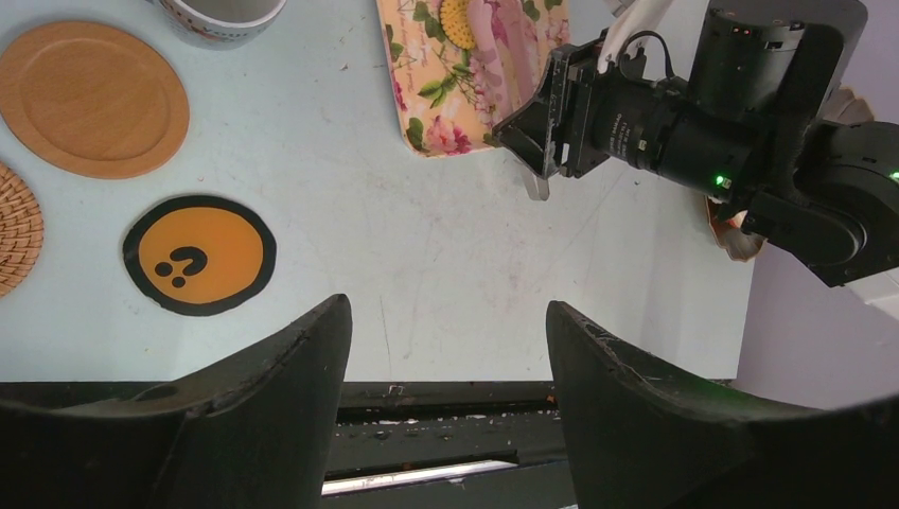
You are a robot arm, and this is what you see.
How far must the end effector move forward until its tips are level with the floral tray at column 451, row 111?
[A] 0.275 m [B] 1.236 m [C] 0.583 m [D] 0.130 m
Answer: A
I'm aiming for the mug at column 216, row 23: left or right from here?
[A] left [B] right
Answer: A
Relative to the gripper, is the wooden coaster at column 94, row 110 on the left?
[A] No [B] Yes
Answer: B
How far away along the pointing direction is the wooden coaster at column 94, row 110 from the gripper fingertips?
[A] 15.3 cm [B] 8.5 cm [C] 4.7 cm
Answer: A
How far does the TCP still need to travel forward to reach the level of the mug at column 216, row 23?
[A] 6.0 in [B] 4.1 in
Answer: A
